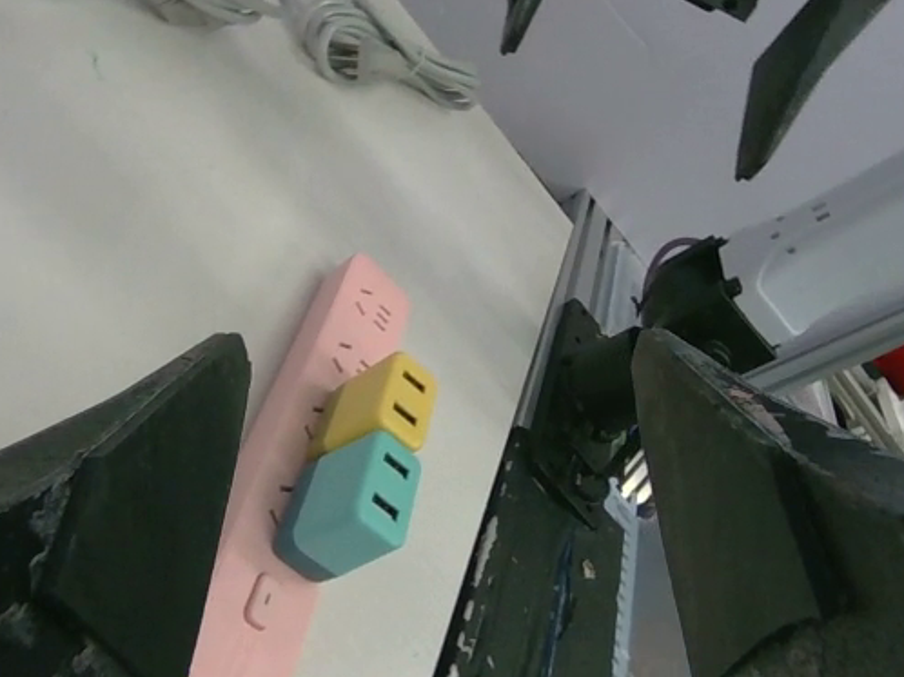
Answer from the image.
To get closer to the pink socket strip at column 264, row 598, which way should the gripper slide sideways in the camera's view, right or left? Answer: Left.
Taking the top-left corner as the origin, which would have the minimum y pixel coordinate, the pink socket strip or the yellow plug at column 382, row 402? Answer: The yellow plug.
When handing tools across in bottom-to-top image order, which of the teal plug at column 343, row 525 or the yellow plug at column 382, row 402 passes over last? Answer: The yellow plug.
